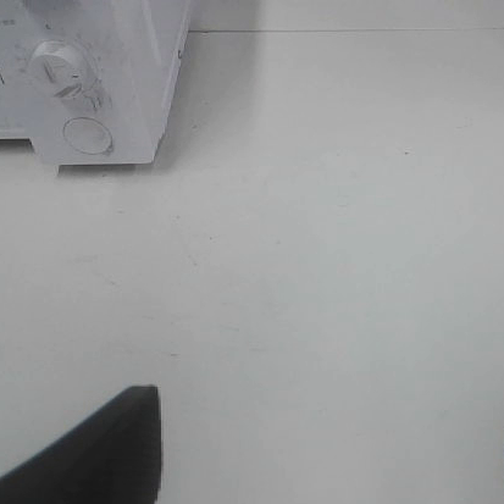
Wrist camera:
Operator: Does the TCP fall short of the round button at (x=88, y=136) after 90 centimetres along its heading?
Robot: No.
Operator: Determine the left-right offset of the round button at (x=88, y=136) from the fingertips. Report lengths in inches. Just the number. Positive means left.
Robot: 7.4
